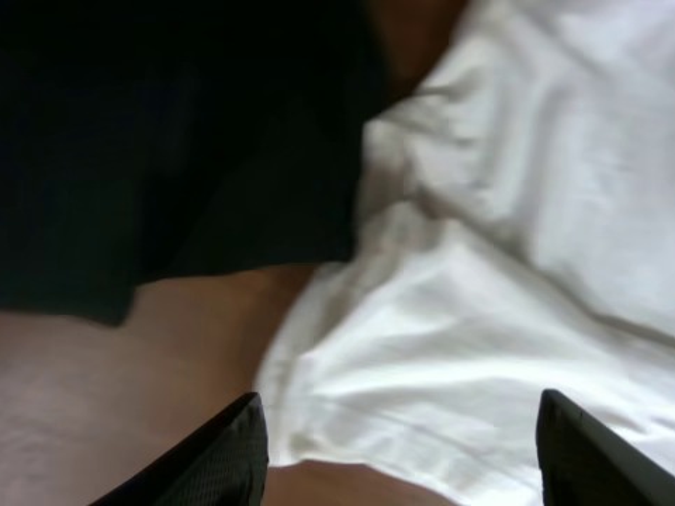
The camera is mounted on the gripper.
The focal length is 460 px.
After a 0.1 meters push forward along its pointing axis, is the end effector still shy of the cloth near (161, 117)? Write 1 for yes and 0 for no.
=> 1
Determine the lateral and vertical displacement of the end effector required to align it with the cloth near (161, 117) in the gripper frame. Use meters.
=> To center the cloth near (161, 117) on the tool axis, the gripper moves 0.117 meters left and 0.035 meters up.
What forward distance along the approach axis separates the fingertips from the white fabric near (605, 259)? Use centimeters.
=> 14.7 centimeters in the pointing direction.
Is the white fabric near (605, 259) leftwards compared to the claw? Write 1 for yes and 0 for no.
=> 0
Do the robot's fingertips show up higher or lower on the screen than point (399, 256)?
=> In the image, the robot's fingertips appear lower than point (399, 256).
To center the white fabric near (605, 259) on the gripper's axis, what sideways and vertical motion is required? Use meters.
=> It's 0.107 meters right and 0.037 meters down in the gripper's frame.
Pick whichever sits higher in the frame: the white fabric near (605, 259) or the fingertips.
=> In the frame, the white fabric near (605, 259) appears higher than the fingertips.
